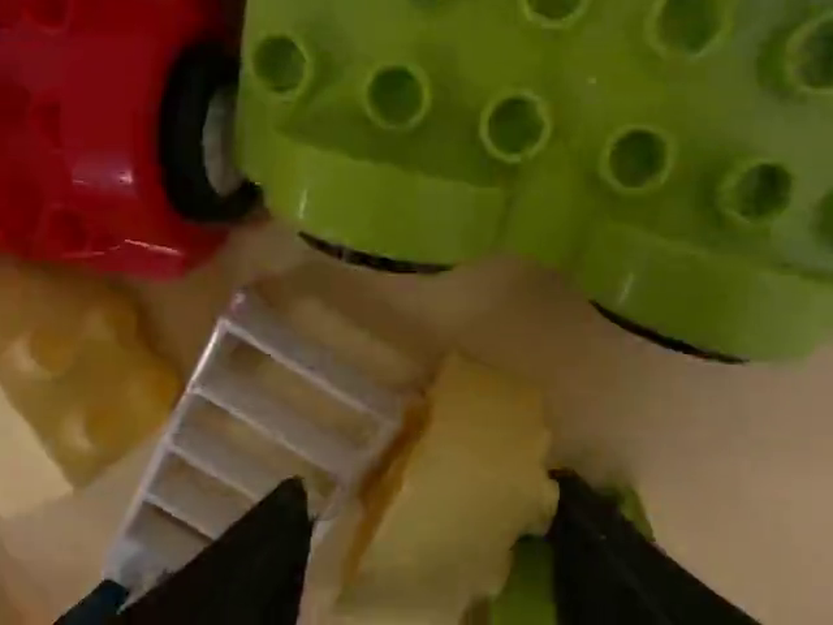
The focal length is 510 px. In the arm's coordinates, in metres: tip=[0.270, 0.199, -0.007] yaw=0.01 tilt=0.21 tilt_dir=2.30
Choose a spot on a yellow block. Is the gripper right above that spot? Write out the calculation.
Yellow block: at (462, 475)
Spot straight below the gripper: (430, 502)
Error right in the picture ≈ 0.006 m
Error up in the picture ≈ 0.011 m
Picture right, in the arm's axes = (cos(yaw), sin(yaw)) = (cos(0.01), sin(0.01)) = (1.000, 0.010)
Picture up, in the arm's axes = (-sin(yaw), cos(yaw)) = (-0.010, 1.000)
Move = error right × picture right + error up × picture up = 0.006 × (1.000, 0.010) + 0.011 × (-0.010, 1.000) = (0.006, 0.011) m
Goal = tip + move = (0.270, 0.199) + (0.006, 0.011) = (0.276, 0.210) m
Length of the move = √(0.006² + 0.011²) = 0.013 m
Lined up (within 0.02 m)? 0.013 < 0.02, so yes
